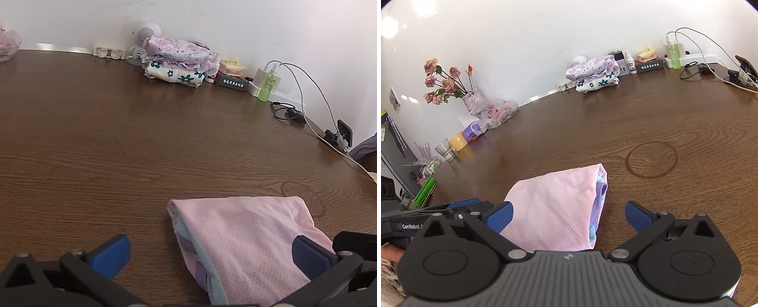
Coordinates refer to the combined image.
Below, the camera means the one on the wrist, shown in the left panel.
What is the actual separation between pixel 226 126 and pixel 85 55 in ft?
1.634

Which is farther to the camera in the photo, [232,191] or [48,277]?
[232,191]

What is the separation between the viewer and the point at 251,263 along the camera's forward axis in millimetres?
177

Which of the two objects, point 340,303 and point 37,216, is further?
point 37,216

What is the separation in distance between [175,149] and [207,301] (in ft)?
0.713

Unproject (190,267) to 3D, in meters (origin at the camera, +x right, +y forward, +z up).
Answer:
(0.001, 0.188, -0.092)

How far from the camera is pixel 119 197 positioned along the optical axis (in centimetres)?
23.8

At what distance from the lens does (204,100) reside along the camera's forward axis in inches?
22.65

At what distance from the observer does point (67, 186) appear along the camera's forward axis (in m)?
0.228

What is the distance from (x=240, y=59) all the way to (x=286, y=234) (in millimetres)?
732

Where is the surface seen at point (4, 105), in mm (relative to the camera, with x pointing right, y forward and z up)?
(-302, 320, 86)

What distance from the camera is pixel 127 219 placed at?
218mm

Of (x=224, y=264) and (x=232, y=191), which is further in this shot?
(x=232, y=191)

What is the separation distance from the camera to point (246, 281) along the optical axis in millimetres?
163

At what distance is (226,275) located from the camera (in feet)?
0.548

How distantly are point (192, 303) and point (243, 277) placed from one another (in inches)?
1.70

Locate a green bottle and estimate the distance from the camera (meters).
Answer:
(267, 87), 0.733 meters

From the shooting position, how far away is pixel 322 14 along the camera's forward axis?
2.378 feet
